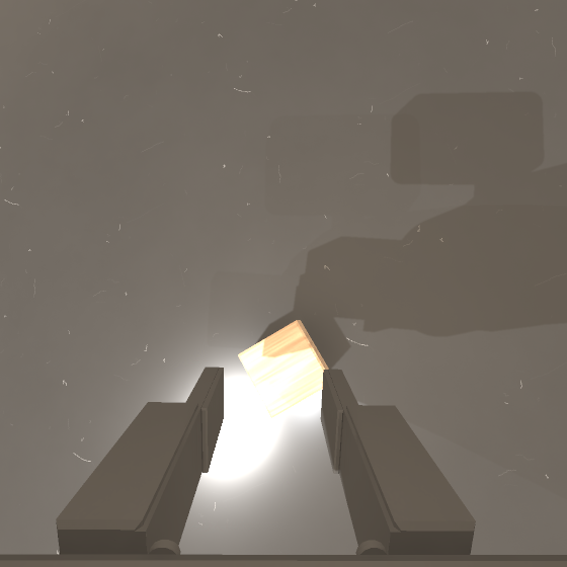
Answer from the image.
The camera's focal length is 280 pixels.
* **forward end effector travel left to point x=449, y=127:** 113 millimetres
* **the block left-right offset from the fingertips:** right: 6 millimetres
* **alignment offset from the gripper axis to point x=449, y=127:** right: 129 millimetres, up: 145 millimetres
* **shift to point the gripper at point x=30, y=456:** left: 186 millimetres, down: 100 millimetres
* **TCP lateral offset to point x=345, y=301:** right: 51 millimetres
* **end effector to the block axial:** 43 millimetres
